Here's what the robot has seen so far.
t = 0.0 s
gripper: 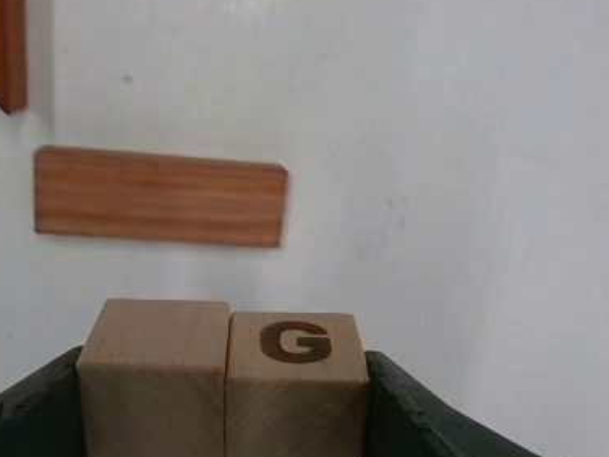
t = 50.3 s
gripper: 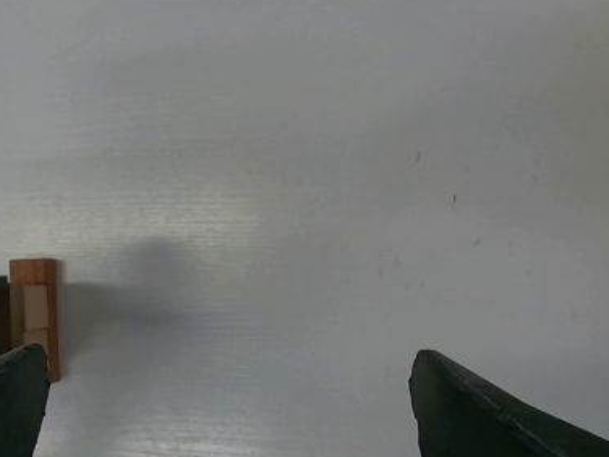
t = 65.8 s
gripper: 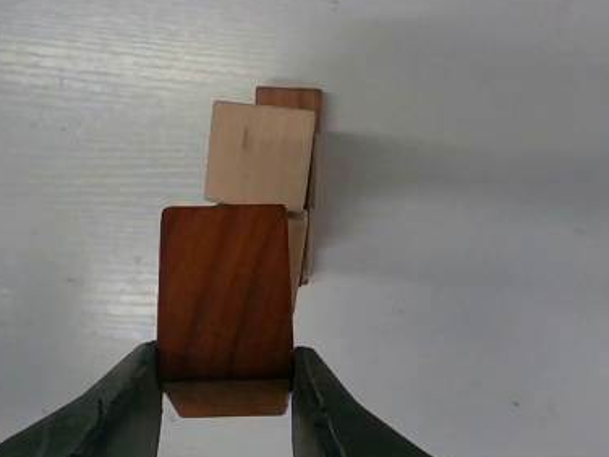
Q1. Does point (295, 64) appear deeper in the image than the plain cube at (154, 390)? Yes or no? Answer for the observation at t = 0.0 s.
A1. Yes

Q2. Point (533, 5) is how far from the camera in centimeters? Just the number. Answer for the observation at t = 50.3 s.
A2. 42

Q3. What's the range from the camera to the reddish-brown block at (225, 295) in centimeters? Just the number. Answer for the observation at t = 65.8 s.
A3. 14

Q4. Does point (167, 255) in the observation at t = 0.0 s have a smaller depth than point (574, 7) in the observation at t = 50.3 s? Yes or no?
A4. Yes

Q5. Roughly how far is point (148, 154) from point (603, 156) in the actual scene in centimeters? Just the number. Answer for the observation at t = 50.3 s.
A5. 30

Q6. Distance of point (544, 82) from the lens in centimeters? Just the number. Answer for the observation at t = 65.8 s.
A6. 30

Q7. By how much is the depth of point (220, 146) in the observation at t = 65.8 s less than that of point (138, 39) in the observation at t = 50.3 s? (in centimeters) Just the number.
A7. 26

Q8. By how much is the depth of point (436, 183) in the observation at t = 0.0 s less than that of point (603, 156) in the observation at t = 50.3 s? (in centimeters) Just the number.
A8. 15

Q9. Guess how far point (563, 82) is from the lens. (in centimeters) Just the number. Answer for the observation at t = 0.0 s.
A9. 26

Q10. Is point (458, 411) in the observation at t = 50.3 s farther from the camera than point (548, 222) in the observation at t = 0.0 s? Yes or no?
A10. No

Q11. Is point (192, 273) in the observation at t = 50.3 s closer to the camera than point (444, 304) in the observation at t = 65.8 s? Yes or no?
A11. No

